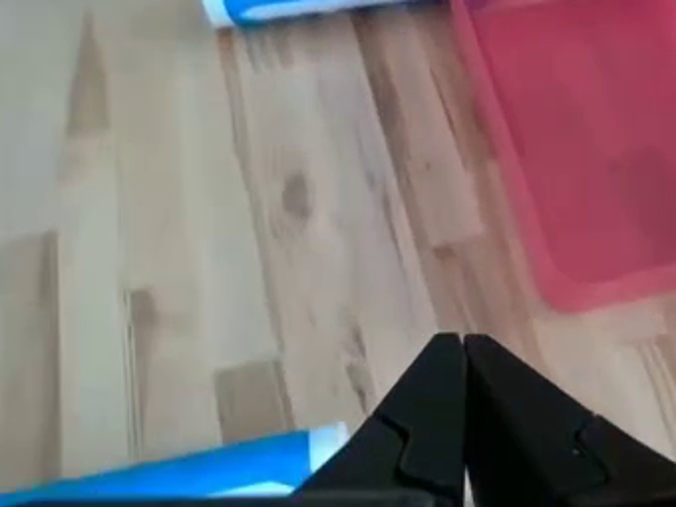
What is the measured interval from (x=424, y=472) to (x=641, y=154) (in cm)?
39.6

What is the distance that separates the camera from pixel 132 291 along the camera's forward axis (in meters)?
0.41

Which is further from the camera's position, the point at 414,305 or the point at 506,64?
the point at 506,64

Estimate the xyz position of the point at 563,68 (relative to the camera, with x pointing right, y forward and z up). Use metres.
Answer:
(0.158, 0.435, 0.129)

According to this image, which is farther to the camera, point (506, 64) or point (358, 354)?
point (506, 64)

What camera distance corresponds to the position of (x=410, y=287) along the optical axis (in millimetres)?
387

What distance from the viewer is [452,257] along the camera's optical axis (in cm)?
39.1

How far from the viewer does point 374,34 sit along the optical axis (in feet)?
1.54

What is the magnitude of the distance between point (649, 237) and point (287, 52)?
0.924 ft

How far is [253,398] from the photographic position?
0.37 m

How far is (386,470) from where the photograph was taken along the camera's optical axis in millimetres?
62

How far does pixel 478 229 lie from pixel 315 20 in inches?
8.19

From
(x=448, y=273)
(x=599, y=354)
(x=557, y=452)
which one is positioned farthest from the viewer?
(x=448, y=273)

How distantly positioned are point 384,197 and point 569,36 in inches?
7.22

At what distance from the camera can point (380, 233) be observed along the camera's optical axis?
404 mm

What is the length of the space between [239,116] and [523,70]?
0.20m

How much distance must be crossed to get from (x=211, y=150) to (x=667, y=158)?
0.30 meters

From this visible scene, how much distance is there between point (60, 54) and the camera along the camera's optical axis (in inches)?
19.79

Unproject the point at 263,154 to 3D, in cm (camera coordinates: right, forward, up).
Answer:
(-4.8, 44.0, 6.7)

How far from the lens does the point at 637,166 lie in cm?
39.7

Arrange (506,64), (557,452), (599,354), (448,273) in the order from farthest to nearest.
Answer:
(506,64) > (448,273) > (599,354) > (557,452)

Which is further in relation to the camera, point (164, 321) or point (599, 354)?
point (164, 321)

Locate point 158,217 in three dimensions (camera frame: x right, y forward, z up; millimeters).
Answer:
(-114, 432, 23)
